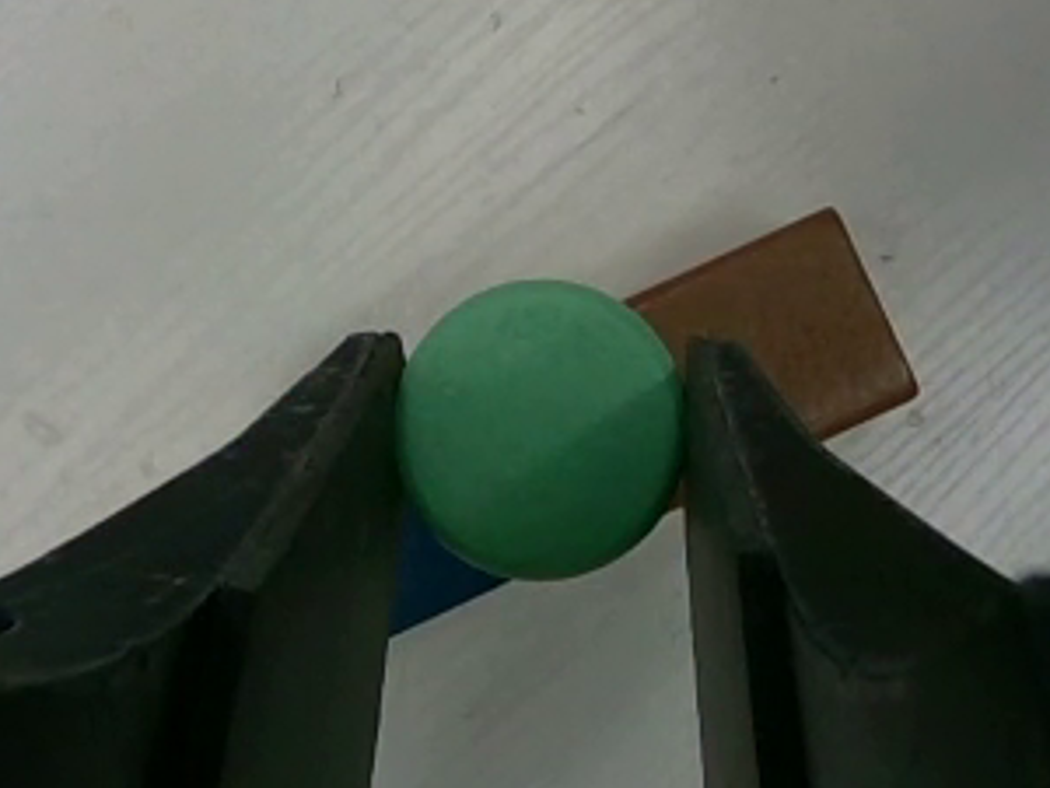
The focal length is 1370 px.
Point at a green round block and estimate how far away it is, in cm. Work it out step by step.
Pixel: (540, 394)
Endpoints: (540, 281), (540, 579)
Apparent size = 579 − 281 = 298 px
Real size ≈ 2.9 cm
Depth = focal length × real size ÷ apparent size = 1370 × 2.9 ÷ 298 = 13.3 cm
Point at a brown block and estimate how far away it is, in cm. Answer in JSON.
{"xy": [789, 295], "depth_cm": 19.8}
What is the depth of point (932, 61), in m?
0.25
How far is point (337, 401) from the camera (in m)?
0.12
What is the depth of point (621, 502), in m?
0.13
